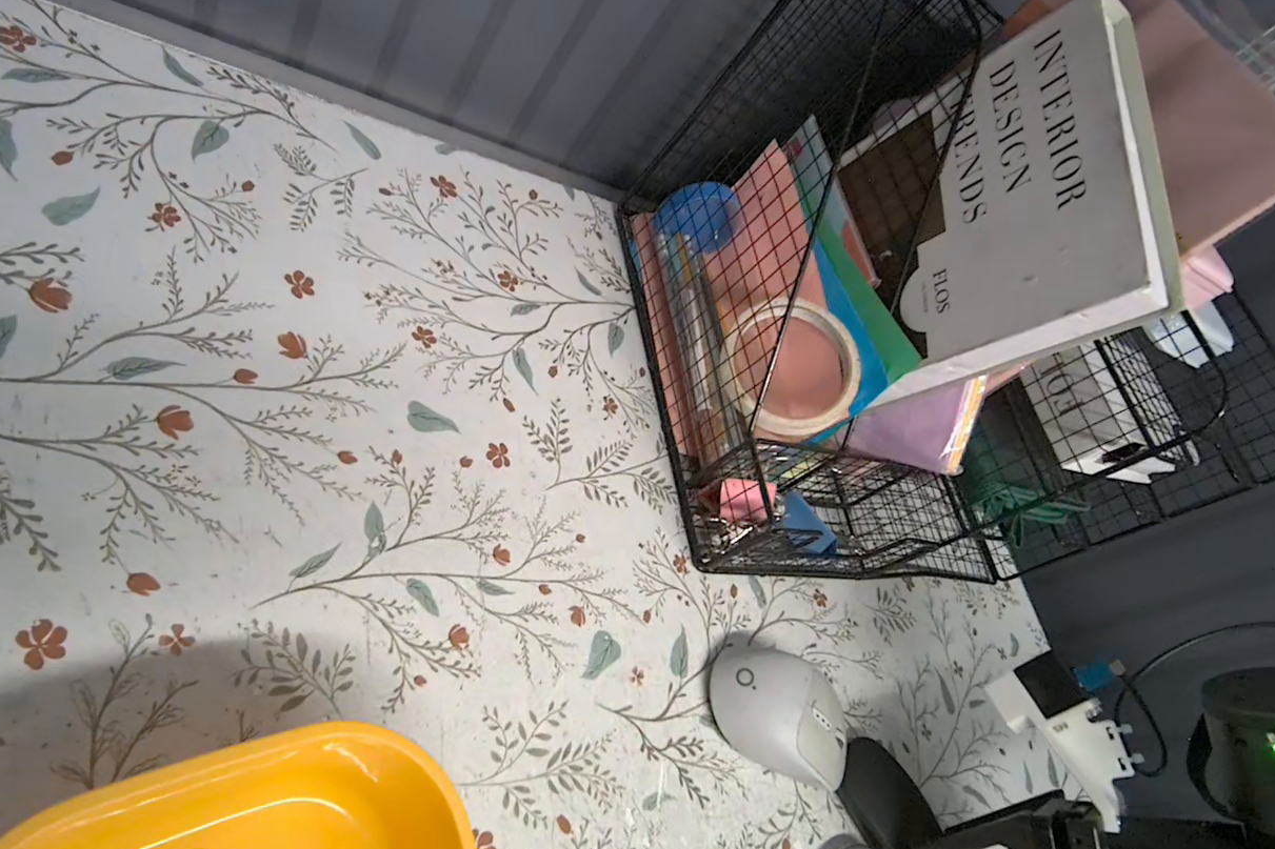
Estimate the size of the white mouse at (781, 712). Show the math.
True size ~ 9.2 cm
Opposite edges: (710, 689), (847, 734)
Size in pixels = sqrt((847 - 710)**2 + (734 - 689)**2) = 144 px
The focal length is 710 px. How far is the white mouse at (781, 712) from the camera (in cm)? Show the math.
Distance = focal length * true size / size in pixels = 710 * 9.2 / 144 = 45.4 cm
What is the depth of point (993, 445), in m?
0.503
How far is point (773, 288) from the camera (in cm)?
52.6
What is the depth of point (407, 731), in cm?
32.9
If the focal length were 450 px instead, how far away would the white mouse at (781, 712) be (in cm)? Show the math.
Distance = focal length * true size / size in pixels = 450 * 9.2 / 144 = 28.8 cm
